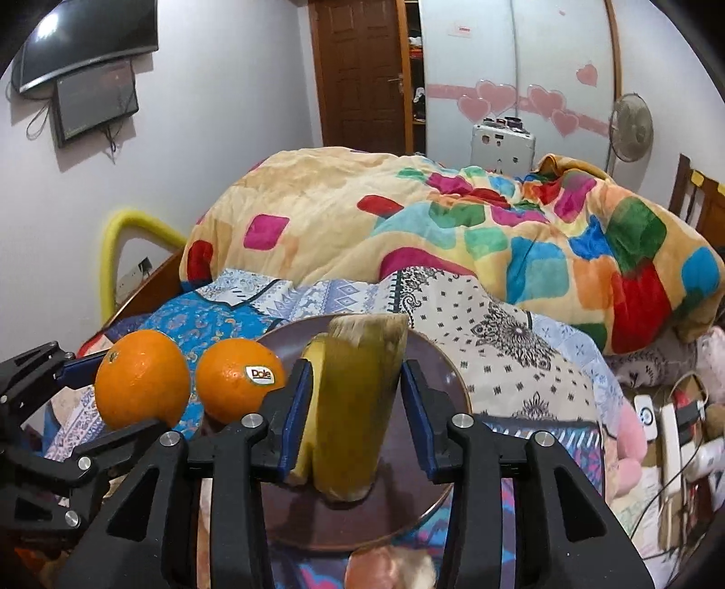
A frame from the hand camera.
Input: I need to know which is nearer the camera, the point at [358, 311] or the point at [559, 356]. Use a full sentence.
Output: Of the point at [358, 311] and the point at [559, 356], the one in front from the camera's view is the point at [559, 356].
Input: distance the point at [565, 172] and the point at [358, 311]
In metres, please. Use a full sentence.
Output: In the real scene, the point at [565, 172] and the point at [358, 311] are separated by 0.804 m, point to point.
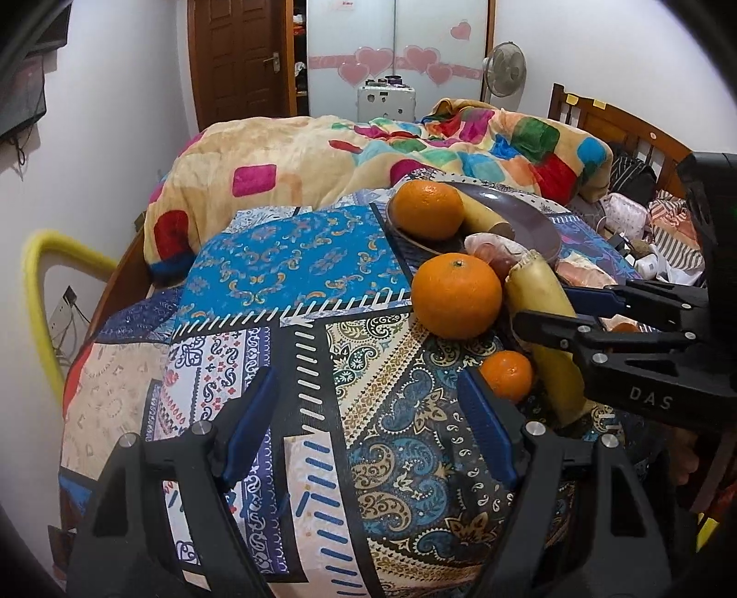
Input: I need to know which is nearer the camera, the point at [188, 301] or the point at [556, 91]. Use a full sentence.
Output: Of the point at [188, 301] and the point at [556, 91], the one in front from the camera's view is the point at [188, 301].
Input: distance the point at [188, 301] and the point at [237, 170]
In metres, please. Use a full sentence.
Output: In the real scene, the point at [188, 301] and the point at [237, 170] are separated by 0.400 m, point to point.
